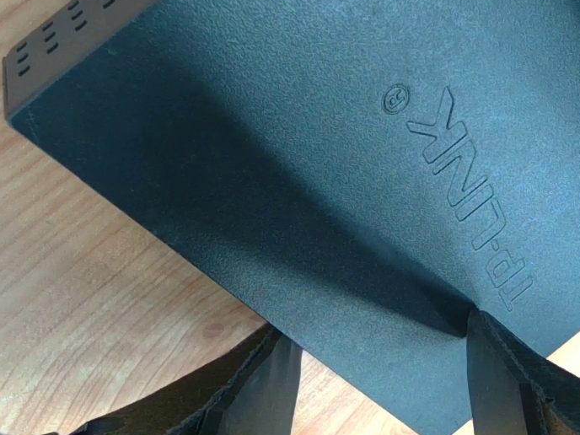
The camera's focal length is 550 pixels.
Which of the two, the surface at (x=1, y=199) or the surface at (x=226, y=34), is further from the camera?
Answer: The surface at (x=1, y=199)
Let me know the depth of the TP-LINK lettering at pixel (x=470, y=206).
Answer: Around 11.7 cm
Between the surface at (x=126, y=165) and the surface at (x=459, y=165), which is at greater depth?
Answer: The surface at (x=459, y=165)
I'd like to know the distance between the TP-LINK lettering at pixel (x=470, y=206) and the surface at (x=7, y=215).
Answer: Around 9.1 cm
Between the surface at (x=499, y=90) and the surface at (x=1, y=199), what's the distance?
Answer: Around 9.3 cm
